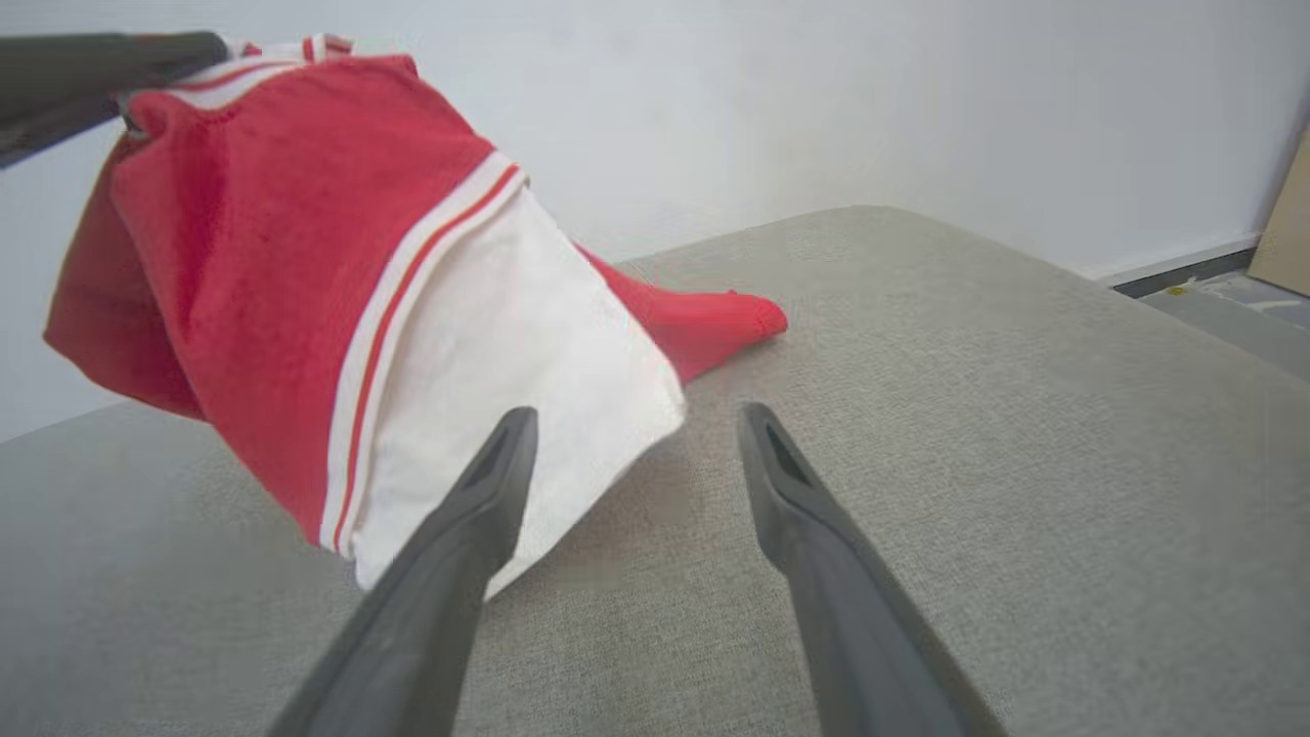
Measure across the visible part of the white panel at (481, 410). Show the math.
Physical span ≈ 14.5 cm
Opposite edges: (346, 524), (615, 299)
Span in the image = √((615 − 346)² + (524 − 299)²) = 351 px
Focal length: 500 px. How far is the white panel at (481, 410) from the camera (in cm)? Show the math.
Distance = focal length × physical span / span in the image = 500 × 14.5 / 351 = 20.7 cm
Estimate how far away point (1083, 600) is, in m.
0.165
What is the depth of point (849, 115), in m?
0.616
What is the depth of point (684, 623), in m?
0.181
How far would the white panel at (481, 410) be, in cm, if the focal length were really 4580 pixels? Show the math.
Distance = focal length × physical span / span in the image = 4580 × 14.5 / 351 = 189.2 cm
